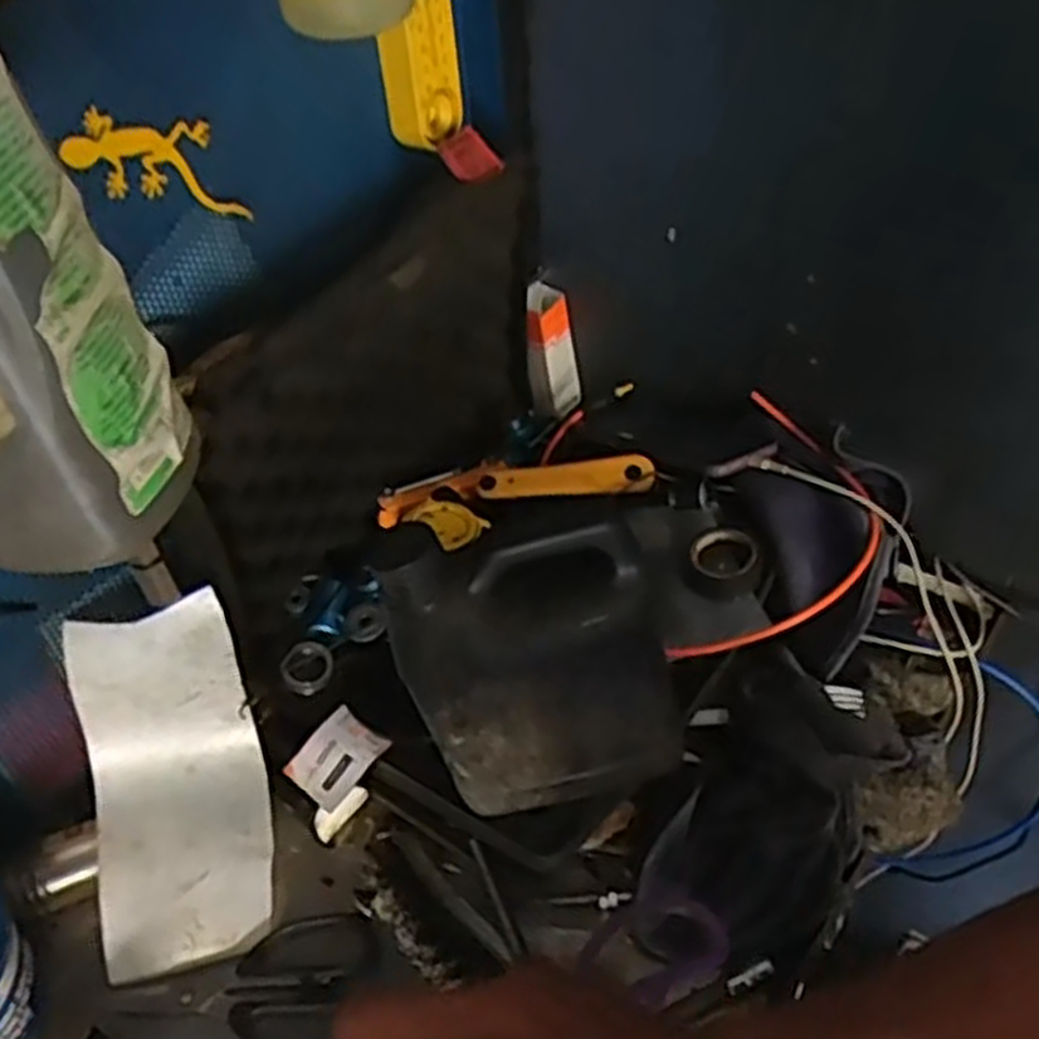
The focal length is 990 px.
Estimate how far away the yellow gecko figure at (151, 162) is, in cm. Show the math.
Edge pixels: (58, 147), (253, 220)
True size ≈ 11.1 cm
Size in the image = sqrt((253 - 58)^2 + (220 - 147)^2) = 208 px
Distance = focal length * true size / size in the image = 990 * 11.1 / 208 = 52.8 cm
